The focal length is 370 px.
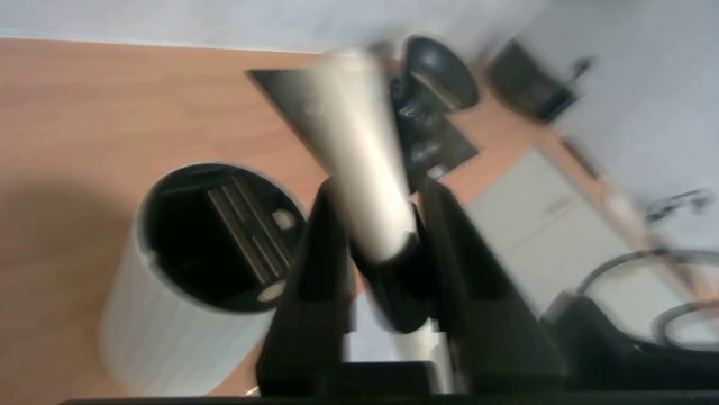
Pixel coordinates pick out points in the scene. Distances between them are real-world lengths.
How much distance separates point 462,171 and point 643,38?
1075mm

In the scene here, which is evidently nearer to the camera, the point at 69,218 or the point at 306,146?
the point at 69,218

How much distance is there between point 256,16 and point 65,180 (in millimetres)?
476

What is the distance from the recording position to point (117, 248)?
368 mm

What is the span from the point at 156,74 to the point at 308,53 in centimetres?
39.6

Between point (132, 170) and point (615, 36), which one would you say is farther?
point (615, 36)

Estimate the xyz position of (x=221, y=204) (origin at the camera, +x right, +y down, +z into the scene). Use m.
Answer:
(-0.094, -0.003, 0.255)

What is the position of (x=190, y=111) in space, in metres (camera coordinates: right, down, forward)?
(-0.244, -0.140, 0.534)

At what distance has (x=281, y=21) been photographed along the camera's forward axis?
29.34 inches

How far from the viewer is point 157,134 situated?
1.565 feet

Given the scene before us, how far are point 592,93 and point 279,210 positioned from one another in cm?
167.8

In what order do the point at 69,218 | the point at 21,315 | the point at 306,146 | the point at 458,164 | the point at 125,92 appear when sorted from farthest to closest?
the point at 458,164 → the point at 306,146 → the point at 125,92 → the point at 69,218 → the point at 21,315

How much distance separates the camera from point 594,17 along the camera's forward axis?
1.403 metres

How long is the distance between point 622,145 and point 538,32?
1.972 ft

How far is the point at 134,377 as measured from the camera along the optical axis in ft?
0.923

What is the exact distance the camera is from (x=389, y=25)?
999mm

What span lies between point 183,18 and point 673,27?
1.639 metres

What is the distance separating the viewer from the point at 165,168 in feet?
1.491

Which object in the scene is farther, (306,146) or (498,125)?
(498,125)

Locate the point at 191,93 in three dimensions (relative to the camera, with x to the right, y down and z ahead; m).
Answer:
(-0.253, -0.174, 0.557)

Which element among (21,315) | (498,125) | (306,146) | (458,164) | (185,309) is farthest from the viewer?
(498,125)

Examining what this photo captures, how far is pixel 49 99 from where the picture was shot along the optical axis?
420 mm

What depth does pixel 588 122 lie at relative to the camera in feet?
5.131
